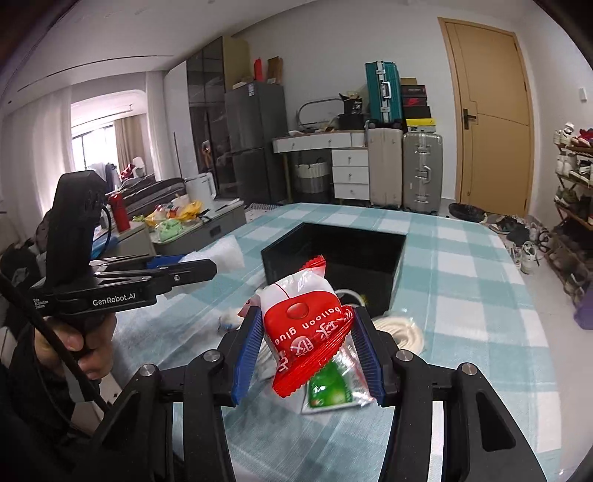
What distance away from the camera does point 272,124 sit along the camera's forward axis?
2183 millimetres

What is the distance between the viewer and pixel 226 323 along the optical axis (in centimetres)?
26.2

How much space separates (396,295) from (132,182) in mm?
2889

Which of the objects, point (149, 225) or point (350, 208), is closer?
point (350, 208)

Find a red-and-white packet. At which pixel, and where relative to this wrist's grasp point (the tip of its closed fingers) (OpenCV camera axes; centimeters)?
(304,326), offset (-0.3, -0.4, -2.7)

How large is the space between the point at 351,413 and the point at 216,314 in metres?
0.227

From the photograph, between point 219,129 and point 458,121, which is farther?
point 219,129

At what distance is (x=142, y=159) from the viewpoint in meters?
3.261

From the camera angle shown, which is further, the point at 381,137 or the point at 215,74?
the point at 215,74

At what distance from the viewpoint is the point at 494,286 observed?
28.6 centimetres

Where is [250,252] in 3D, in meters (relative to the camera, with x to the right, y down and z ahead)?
(-0.122, -0.010, 0.476)

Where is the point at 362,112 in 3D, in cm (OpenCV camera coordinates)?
(49.6, -130.9, 171.9)

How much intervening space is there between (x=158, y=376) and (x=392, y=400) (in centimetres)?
8.5

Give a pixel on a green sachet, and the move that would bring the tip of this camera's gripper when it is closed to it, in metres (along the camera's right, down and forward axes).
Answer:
(330, 393), offset (0.019, 0.087, 0.051)

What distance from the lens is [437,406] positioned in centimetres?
15.1

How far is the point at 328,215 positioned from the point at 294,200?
1.905m

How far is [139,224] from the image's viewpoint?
690 mm

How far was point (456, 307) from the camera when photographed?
10.48 inches

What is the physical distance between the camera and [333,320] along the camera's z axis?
0.104 m
